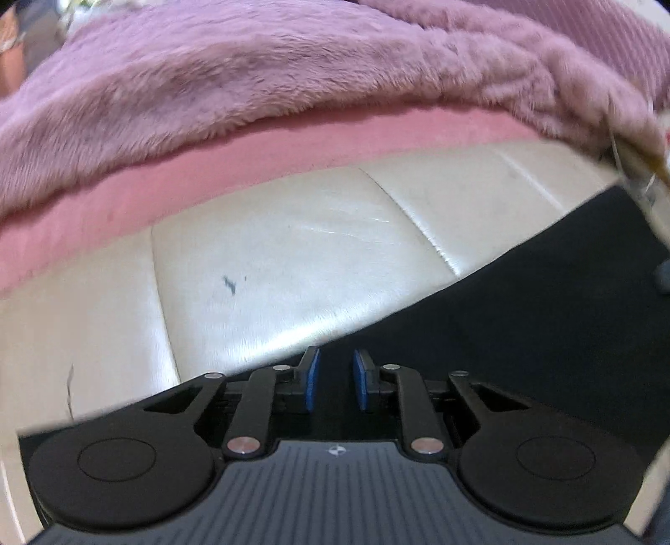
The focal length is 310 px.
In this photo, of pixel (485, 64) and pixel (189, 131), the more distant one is pixel (485, 64).
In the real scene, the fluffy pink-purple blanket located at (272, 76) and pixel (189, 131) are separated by 10 centimeters, point to point.
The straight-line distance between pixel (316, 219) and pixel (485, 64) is 38 centimeters.
